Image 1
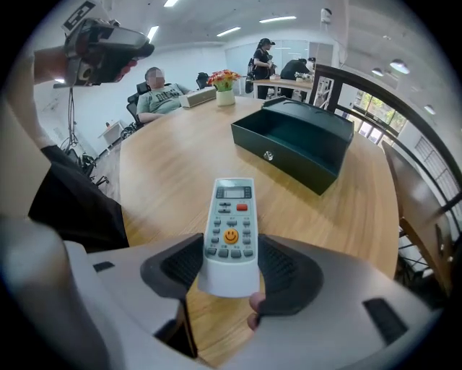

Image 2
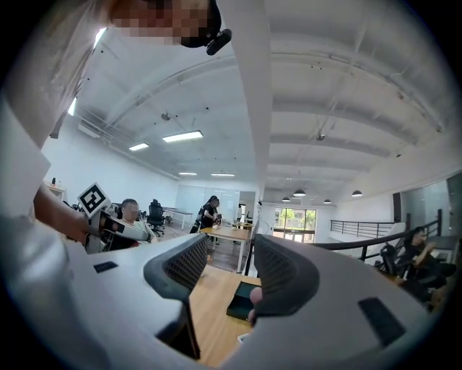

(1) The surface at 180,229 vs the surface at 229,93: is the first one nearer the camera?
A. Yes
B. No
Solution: B
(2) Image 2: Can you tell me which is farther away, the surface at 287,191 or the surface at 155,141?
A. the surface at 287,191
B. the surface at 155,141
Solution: A
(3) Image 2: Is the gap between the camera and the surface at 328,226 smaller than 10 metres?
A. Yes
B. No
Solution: A
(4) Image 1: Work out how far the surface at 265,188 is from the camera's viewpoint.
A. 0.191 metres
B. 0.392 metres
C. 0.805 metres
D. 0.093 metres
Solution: A
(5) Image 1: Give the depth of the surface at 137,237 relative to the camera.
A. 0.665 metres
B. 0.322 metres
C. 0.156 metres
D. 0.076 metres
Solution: C
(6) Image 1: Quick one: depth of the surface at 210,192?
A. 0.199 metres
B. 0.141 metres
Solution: A
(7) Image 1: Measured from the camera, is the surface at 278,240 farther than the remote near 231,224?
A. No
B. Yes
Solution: A
